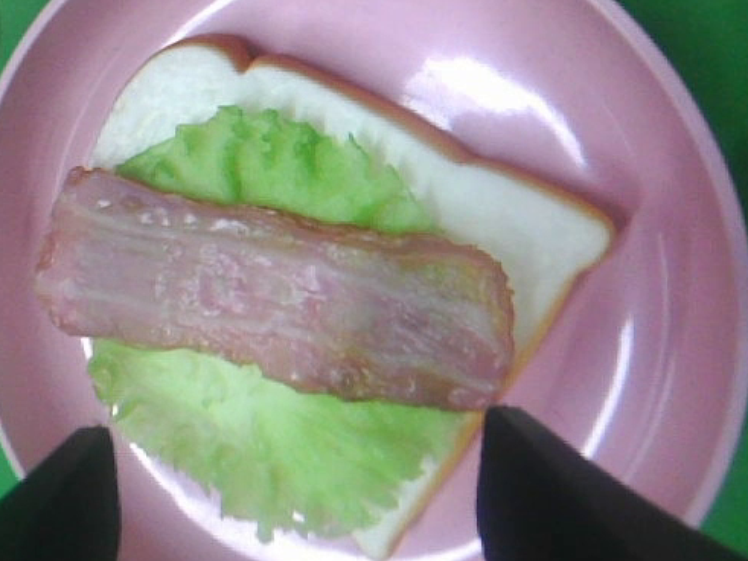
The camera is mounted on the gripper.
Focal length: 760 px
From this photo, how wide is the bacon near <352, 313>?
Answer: Roughly 1.7 inches
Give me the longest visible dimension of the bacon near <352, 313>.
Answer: Roughly 5.3 inches
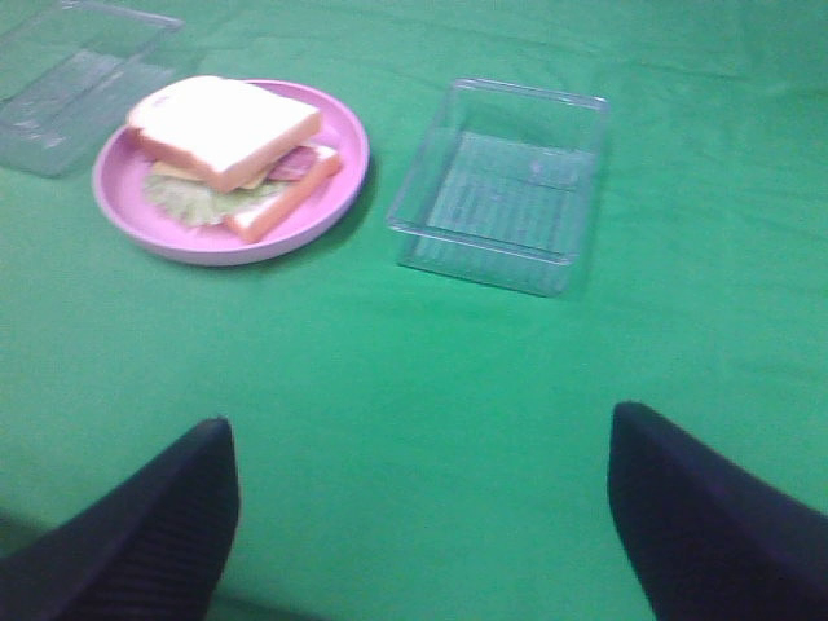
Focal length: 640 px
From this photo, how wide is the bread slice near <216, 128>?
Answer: Roughly 5.0 inches
